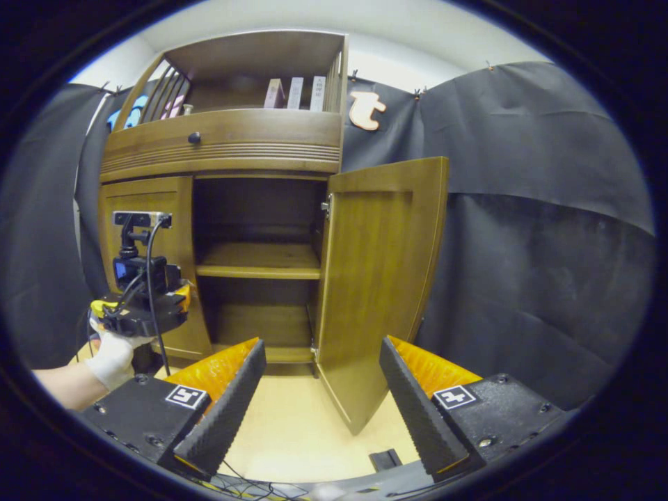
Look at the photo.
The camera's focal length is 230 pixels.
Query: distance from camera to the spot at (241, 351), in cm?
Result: 11.9 centimeters
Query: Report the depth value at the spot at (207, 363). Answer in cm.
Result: 9.6 centimeters
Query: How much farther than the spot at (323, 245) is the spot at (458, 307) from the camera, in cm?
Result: 32.7 centimeters
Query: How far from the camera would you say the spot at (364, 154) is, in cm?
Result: 86.4 centimeters
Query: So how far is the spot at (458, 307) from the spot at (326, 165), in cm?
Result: 76.0 centimeters
